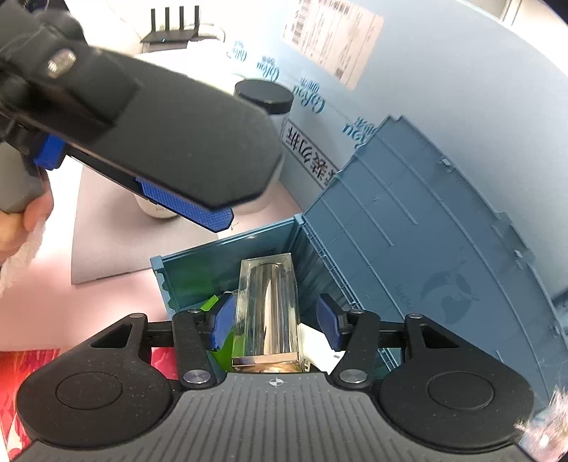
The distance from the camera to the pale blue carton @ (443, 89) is 0.124 m.
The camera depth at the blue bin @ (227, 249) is 0.180 m.
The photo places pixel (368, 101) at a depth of 0.184 m.
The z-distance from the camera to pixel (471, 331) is 0.106 m.
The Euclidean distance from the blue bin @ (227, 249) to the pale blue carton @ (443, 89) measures 0.182 m.
